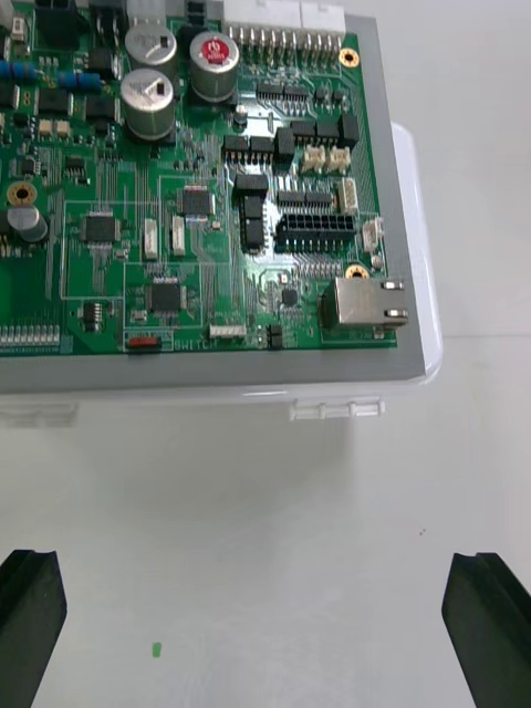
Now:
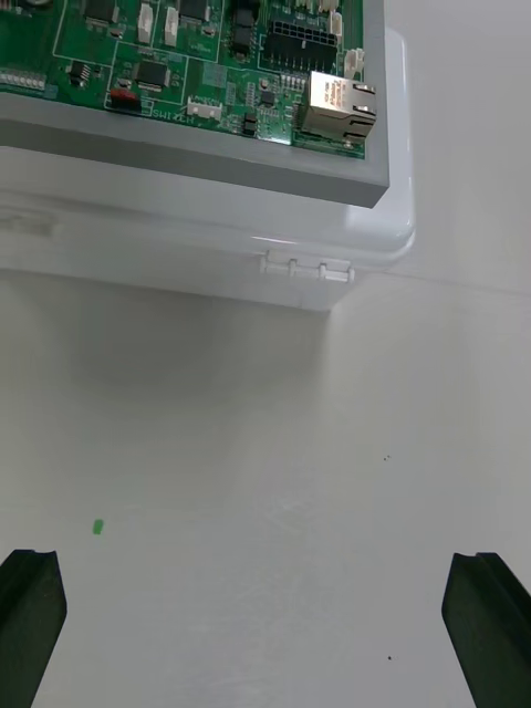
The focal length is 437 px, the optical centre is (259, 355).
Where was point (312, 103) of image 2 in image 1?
[342, 317]
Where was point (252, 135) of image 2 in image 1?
[280, 348]
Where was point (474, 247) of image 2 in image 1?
[488, 292]
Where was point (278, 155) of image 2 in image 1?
[308, 364]
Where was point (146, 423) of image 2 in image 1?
[186, 537]
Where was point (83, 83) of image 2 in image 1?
[98, 326]
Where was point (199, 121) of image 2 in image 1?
[223, 343]
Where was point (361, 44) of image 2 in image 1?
[377, 208]
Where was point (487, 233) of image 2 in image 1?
[501, 274]
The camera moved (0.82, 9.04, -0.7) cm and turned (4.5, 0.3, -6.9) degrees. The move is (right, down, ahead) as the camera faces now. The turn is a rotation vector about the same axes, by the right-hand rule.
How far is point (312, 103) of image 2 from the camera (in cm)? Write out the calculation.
Same point in image 1: (342, 317)
Lens distortion: small
Corrected for the turn = (342, 317) rotated by (-4.5, -0.3, 6.9) degrees = (341, 361)
Shift in y = 361 - 103 = 258 px
Pixels from centre = 361 - 355 = 6 px
Depth = (focal length · move down - pixels from centre · move ahead) / shift = (437 · 9.04 - 6 · (-0.7)) / 258 = (3950.48 - (-4.2)) / 258 = 3954.68 / 258 = 15.3 cm
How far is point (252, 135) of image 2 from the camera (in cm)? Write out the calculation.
Same point in image 1: (280, 348)
Lens distortion: small
Corrected for the turn = (280, 348) rotated by (-4.5, -0.3, 6.9) degrees = (276, 385)
Shift in y = 385 - 135 = 250 px
Pixels from centre = 385 - 355 = 30 px
Depth = (focal length · move down - pixels from centre · move ahead) / shift = (437 · 9.04 - 30 · (-0.7)) / 250 = (3950.48 - (-21)) / 250 = 3971.48 / 250 = 15.9 cm
